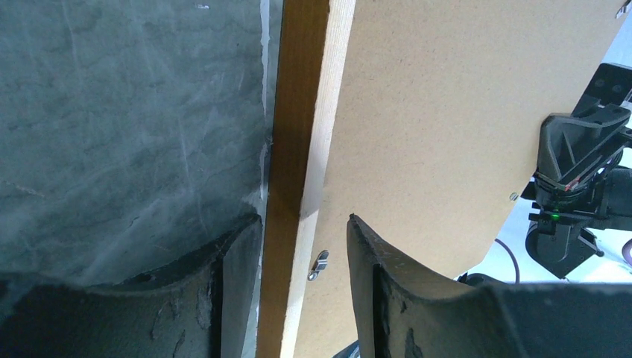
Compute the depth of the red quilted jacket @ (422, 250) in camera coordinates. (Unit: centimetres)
red quilted jacket not found
